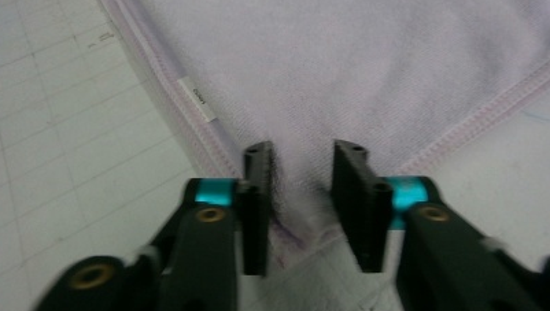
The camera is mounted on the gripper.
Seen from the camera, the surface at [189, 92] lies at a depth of 14.3 cm.
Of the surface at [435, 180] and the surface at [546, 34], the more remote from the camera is the surface at [546, 34].
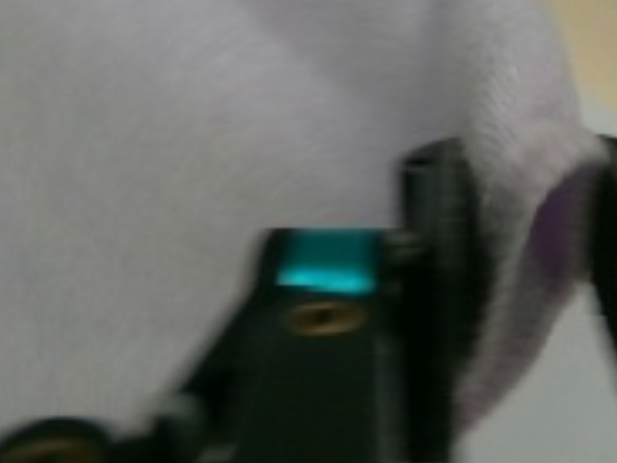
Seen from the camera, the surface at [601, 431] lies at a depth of 22.6 cm.
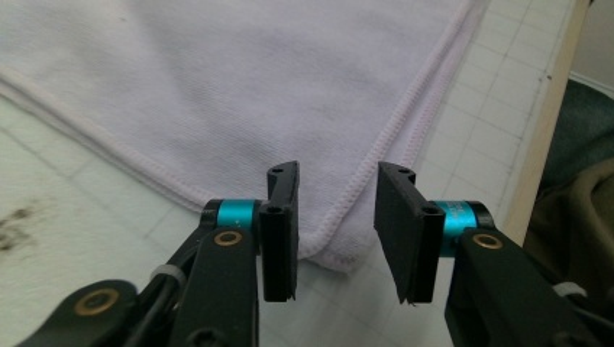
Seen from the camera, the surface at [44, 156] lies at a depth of 14.0 cm.
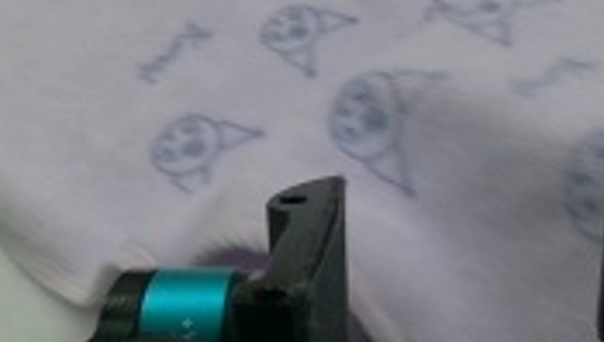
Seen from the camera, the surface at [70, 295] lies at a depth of 18.8 cm.
